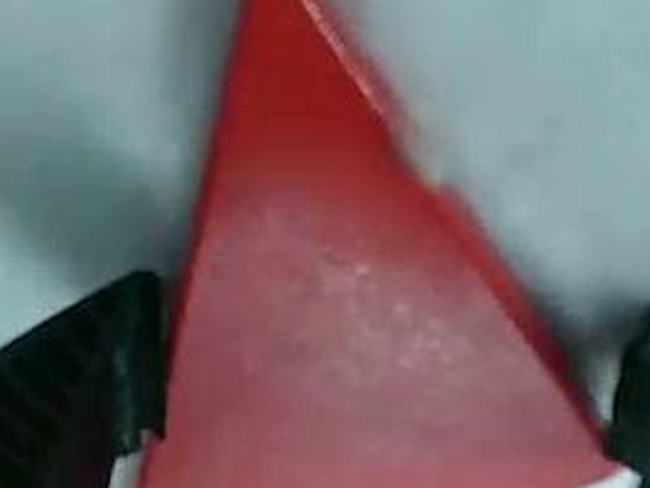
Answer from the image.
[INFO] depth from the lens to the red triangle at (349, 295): 12.3 cm
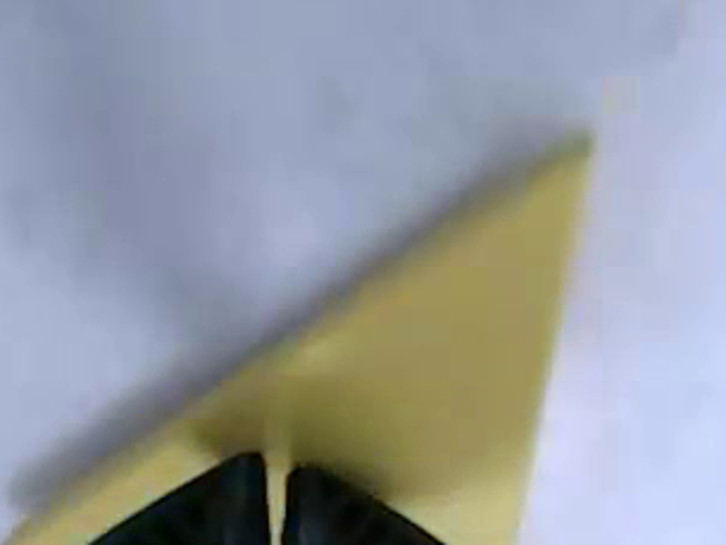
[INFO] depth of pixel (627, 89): 11.5 cm
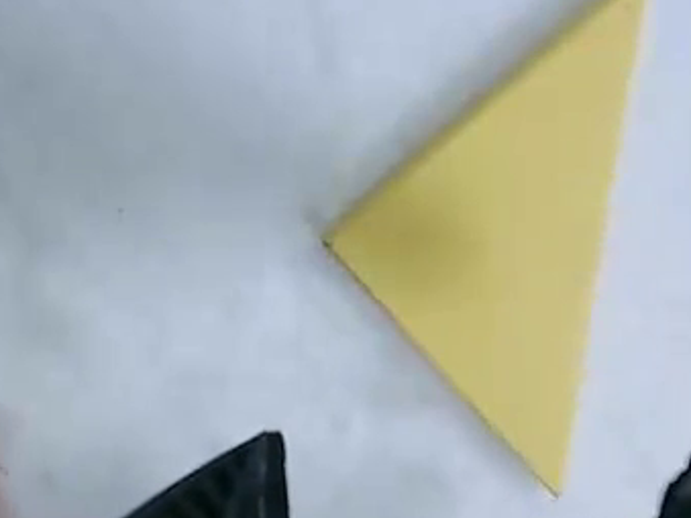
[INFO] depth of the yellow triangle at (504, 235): 16.8 cm
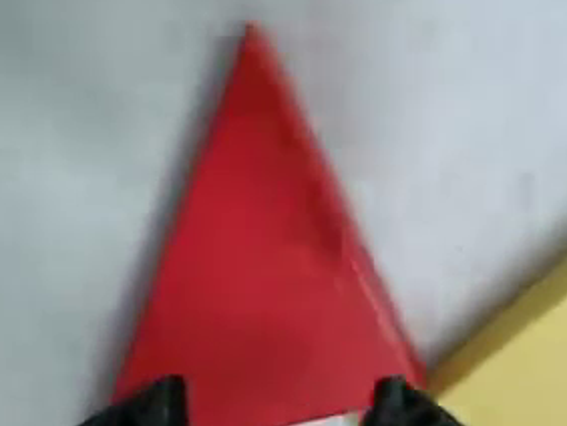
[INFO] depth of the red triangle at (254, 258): 16.1 cm
